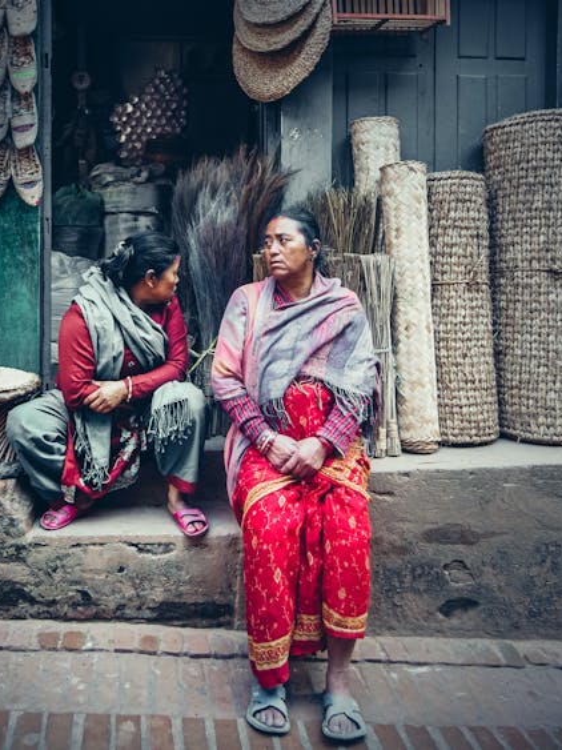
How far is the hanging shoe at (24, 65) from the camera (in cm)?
390.6
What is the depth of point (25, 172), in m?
3.945
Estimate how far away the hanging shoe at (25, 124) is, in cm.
392.8
